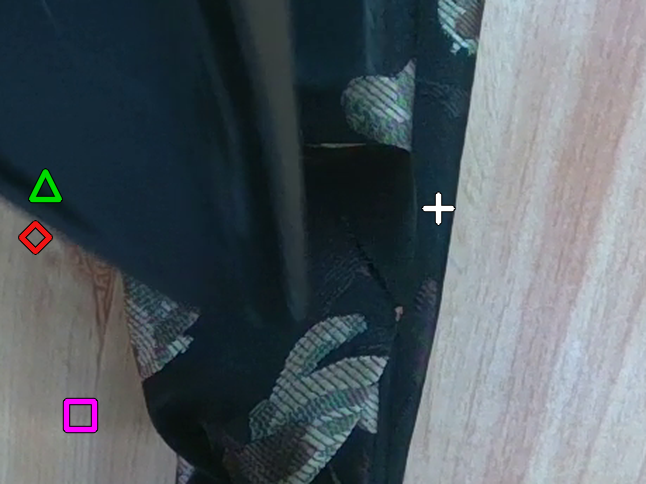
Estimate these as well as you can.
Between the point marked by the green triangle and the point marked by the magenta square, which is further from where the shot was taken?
The point marked by the magenta square.
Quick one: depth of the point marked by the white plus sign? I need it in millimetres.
148 millimeters.
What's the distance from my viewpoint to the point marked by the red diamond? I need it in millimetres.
149 millimeters.
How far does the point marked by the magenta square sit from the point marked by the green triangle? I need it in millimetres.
88 millimeters.
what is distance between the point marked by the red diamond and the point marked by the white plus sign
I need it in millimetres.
66 millimeters.
